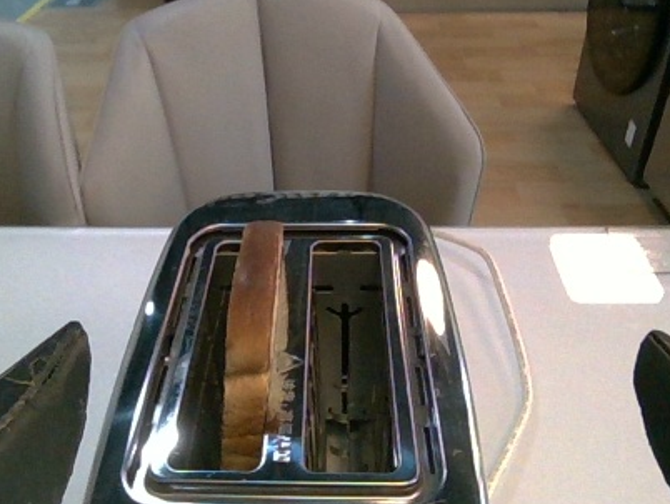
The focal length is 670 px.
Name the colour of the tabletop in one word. White
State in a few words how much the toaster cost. Can't tell from the photo
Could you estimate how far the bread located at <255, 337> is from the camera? 10.7 inches.
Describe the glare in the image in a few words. Bright reflections on the shiny metal
